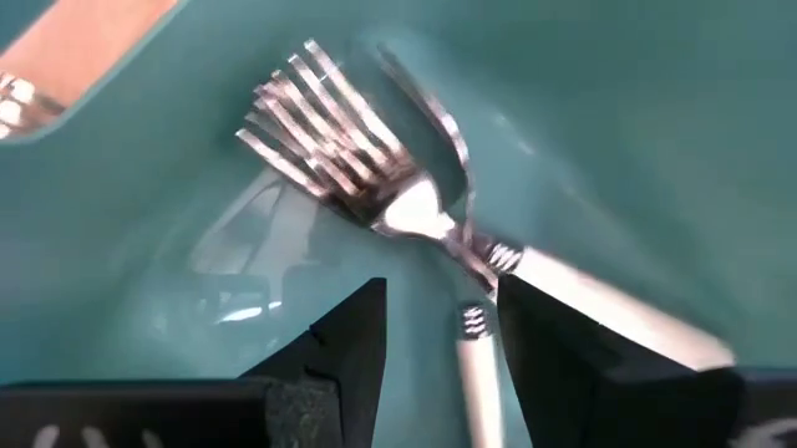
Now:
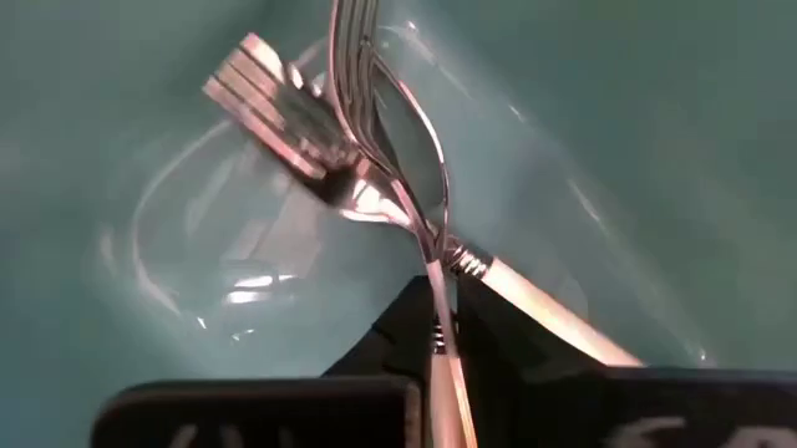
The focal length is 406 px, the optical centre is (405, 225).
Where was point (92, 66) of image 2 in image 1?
[136, 169]
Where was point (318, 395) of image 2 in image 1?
on the gripper
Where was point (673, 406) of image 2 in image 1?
on the gripper
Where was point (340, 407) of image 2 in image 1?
on the gripper
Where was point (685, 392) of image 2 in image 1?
on the gripper
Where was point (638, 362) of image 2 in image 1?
hidden
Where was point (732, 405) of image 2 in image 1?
on the gripper
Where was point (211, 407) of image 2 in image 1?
on the gripper
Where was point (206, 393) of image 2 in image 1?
on the gripper
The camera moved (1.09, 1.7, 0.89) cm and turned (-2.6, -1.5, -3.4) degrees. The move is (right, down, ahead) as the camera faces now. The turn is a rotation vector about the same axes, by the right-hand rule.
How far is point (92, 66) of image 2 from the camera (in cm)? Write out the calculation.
In image 1: (136, 169)
Lens distortion: small
Without the rotation = (136, 169) rotated by (2.6, 1.5, 3.4) degrees = (153, 136)
Disparity in y = 136 - 66 = 70 px
Pixels from centre = 136 - 225 = -89 px
Depth = (focal length * move down - pixels from centre * move ahead) / disparity = (406 * 1.7 - (-89) * 0.89) / 70 = (690.2 - (-79.21)) / 70 = 769.41 / 70 = 11.0 cm
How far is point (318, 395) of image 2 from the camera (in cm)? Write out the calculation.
In image 1: it moves with the camera, so can't triangulate
Depth by eye: about 3.4 cm
